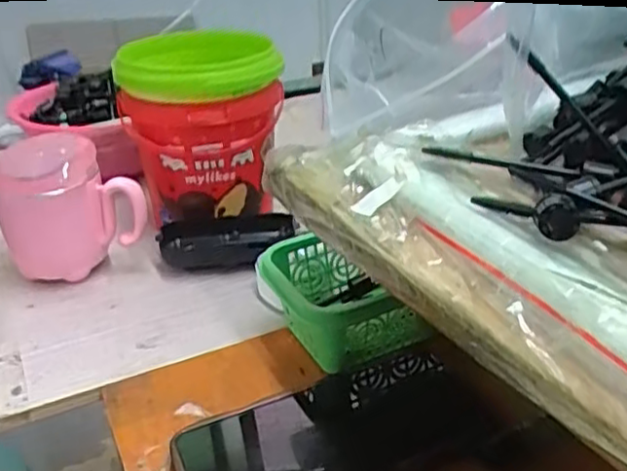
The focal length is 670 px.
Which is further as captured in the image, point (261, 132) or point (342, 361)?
point (261, 132)

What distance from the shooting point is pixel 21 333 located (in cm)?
46.5

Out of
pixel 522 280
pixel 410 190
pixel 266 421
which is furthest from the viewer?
pixel 266 421

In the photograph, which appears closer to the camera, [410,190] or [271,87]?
[410,190]

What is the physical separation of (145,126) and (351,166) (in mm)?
252

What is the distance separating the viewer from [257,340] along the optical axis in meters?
0.446

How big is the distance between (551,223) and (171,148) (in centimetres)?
35.0

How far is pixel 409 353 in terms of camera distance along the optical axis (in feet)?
1.398

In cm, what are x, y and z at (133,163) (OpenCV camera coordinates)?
(-17.1, -6.9, 63.4)

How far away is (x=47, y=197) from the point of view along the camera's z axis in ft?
1.586

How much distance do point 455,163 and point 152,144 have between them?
289mm

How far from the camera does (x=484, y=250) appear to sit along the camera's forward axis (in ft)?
0.818

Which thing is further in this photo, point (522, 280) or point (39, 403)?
point (39, 403)

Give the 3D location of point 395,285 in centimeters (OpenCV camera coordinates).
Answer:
(3.4, 2.1, 27.3)

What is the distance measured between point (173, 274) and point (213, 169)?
3.48 inches

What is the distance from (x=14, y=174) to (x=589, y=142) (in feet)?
1.309

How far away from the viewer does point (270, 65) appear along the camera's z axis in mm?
518

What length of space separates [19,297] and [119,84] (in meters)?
0.187

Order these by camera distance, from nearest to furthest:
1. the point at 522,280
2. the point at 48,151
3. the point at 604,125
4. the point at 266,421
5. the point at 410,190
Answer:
the point at 522,280 → the point at 410,190 → the point at 604,125 → the point at 266,421 → the point at 48,151

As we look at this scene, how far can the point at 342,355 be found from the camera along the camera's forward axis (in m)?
0.395

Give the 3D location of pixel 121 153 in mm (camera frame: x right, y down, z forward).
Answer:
(-182, -78, 631)

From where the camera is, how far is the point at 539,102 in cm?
37.0

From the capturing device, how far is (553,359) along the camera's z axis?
0.206 metres
